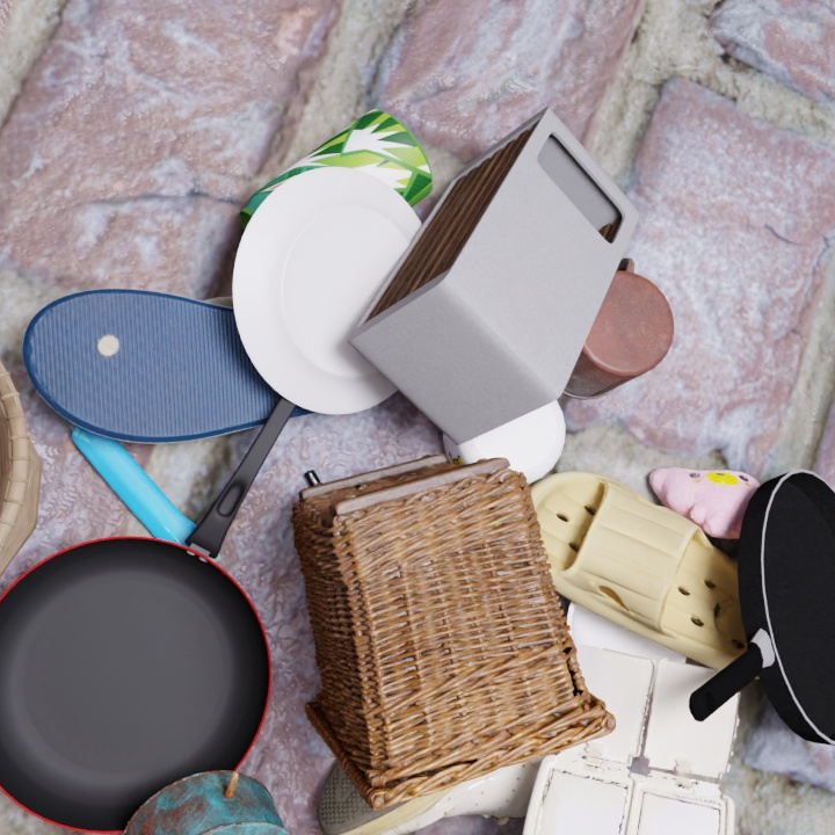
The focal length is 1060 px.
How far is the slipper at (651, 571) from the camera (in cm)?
86.0
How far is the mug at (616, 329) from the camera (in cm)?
89.9
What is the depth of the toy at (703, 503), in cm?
91.4
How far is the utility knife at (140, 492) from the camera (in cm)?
82.6
